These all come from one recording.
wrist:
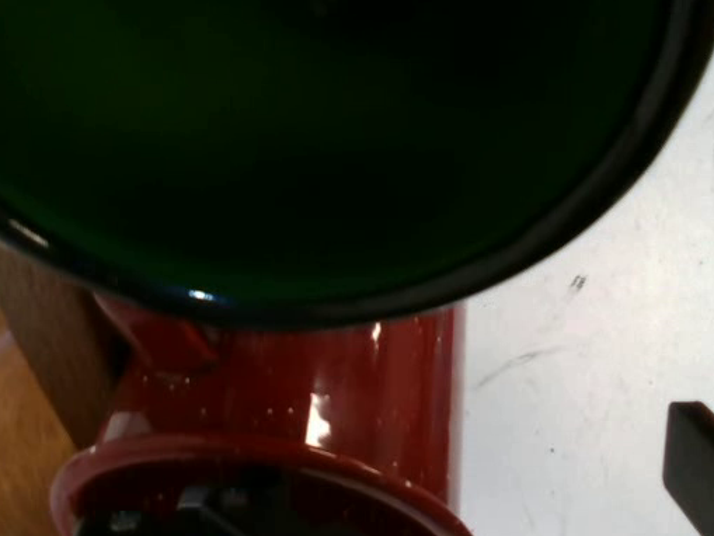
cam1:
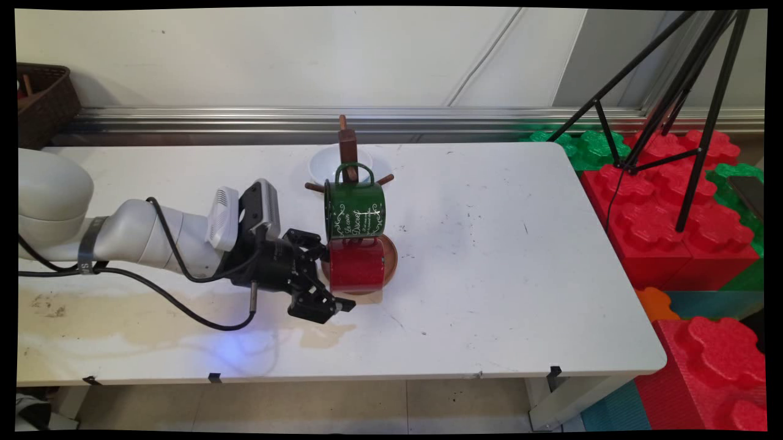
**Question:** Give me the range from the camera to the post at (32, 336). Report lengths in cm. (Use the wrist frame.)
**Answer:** 19.1 centimetres

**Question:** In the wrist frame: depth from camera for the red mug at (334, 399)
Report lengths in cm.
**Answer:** 17.1 centimetres

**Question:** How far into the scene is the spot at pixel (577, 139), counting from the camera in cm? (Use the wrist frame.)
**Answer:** 9.4 centimetres

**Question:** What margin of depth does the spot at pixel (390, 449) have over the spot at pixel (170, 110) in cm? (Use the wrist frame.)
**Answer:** 4.9 centimetres

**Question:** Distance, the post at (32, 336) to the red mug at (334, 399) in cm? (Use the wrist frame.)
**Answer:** 7.3 centimetres

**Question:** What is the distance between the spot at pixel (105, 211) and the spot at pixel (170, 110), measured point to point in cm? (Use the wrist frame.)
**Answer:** 1.9 centimetres

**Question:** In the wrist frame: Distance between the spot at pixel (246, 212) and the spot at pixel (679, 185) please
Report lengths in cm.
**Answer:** 30.3 centimetres

